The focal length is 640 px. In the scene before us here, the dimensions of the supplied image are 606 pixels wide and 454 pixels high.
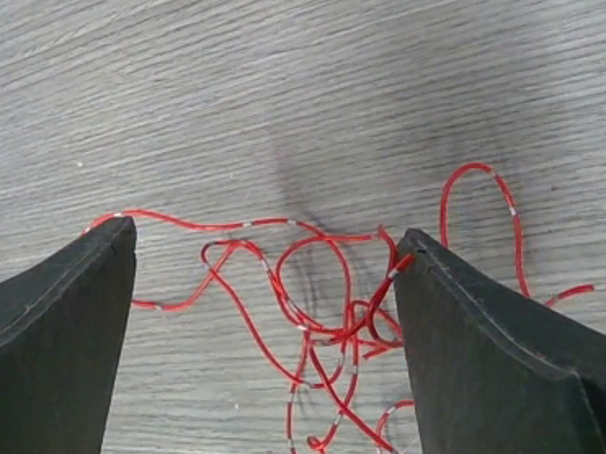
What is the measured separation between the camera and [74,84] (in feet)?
0.802

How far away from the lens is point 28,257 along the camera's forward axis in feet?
0.883

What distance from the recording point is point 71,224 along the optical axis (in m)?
0.257

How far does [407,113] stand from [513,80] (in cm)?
3.2

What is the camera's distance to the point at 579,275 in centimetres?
18.3

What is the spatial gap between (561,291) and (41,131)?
20.1 cm

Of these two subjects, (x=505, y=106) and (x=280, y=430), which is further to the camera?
(x=280, y=430)

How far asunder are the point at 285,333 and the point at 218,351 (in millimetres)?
29

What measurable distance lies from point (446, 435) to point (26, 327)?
68mm

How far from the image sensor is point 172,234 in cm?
23.7

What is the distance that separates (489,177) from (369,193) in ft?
0.121

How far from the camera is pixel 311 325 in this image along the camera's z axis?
219 mm

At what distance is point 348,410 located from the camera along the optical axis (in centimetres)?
22.0

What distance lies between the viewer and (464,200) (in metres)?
0.192

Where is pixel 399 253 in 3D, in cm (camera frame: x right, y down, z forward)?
(2.2, 0.6, 14.8)

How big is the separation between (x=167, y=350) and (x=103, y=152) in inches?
3.14

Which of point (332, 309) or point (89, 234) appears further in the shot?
point (332, 309)

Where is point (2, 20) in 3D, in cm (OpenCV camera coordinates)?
(-12.6, -8.6, 25.4)

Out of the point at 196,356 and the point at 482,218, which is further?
the point at 196,356

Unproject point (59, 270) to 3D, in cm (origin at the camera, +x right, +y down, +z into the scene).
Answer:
(-4.2, 0.7, 10.9)

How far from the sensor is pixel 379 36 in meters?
0.193

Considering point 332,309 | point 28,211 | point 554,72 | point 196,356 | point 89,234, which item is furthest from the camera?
point 28,211

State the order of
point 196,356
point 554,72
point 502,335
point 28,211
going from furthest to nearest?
point 28,211
point 196,356
point 554,72
point 502,335
